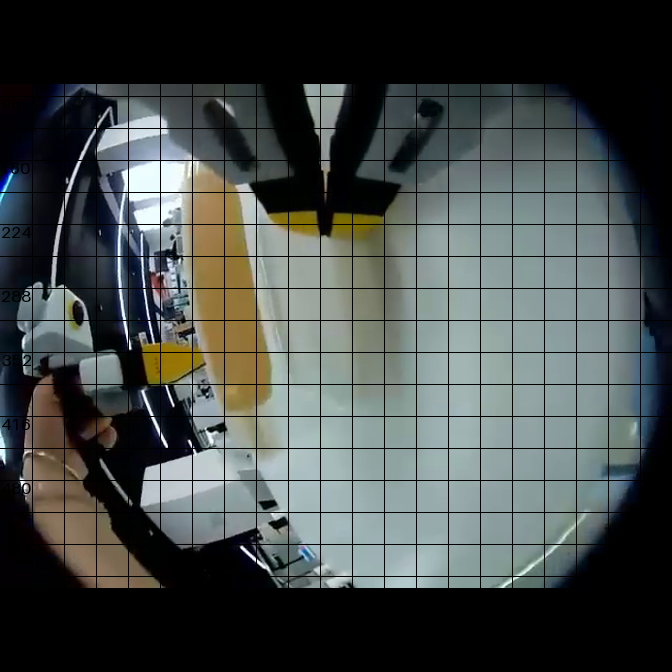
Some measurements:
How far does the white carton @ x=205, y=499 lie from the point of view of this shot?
Roughly 1.95 metres.
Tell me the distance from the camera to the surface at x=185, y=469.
Approximately 2.35 metres.
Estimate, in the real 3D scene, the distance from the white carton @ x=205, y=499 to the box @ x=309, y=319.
3.20 metres
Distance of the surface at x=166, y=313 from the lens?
Close to 4.82 metres.
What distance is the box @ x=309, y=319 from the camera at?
Maybe 0.16 metres.
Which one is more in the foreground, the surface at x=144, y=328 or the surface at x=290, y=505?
The surface at x=290, y=505 sits closer.
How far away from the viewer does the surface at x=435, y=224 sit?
0.07 metres from the camera.
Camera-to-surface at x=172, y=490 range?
1.86 metres from the camera.
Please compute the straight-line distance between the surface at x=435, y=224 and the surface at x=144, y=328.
It comes to 6.67 metres.
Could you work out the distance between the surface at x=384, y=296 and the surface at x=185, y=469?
3.70 metres
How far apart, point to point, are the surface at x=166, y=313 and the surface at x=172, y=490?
They're about 4.53 metres apart.
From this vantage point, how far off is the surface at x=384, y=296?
Looks like 0.10 metres.
